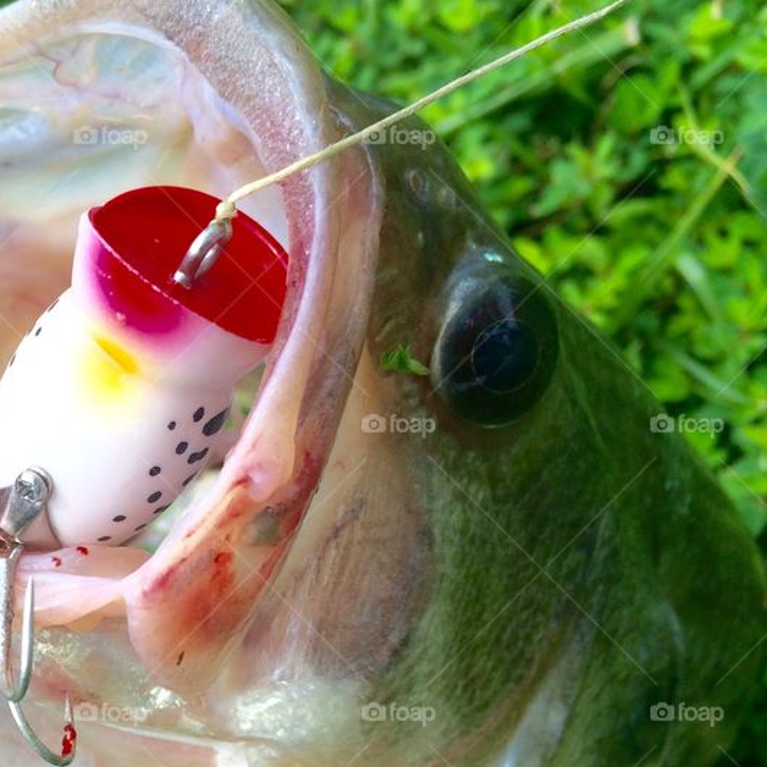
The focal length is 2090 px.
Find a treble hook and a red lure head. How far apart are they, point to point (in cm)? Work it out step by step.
Treble hook: at (3, 620), depth ≈ 20.9 cm
Red lure head: at (160, 251), depth ≈ 22.3 cm
Difference across the image ≈ 4.2 cm
Depth difference = 22.3 − 20.9 = 1.4 cm
Distance = √(difference across the image² + depth difference²) = √(4.2² + 1.4²) = 4.4 cm
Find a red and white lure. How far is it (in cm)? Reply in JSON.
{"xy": [118, 394], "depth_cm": 22.1}
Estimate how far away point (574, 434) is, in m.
0.249
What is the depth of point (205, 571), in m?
0.204
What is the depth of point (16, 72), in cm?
24.2
